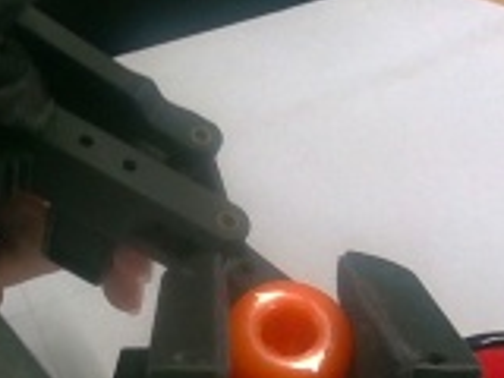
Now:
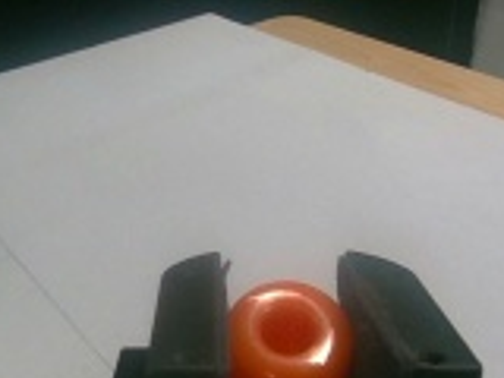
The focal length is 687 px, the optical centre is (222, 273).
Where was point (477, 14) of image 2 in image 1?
out of view
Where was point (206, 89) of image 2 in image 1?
[420, 57]
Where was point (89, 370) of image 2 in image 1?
hidden
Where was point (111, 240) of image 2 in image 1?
[341, 225]
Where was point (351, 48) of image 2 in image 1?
out of view
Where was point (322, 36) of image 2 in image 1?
out of view
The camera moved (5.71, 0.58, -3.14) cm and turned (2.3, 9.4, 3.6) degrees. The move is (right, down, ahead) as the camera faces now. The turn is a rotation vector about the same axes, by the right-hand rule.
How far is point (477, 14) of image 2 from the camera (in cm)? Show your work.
Same point in image 1: out of view, so can't triangulate
Depth ≈ 165.4 cm
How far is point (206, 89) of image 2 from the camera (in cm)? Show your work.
Same point in image 1: (420, 57)
Lens distortion: small
Corrected for the turn = (420, 57) rotated by (-2.3, -9.4, -3.6) degrees = (289, 85)
Disparity in x = 289 − 206 = 83 px
Pixels from centre = 289 − 222 = 67 px
Depth = (focal length × move right − pixels from centre × move ahead) / disparity = (687 × 5.71 − 67 × (-3.14)) / 83 = (3922.77 − (-210.38)) / 83 = 4133.15 / 83 = 49.8 cm
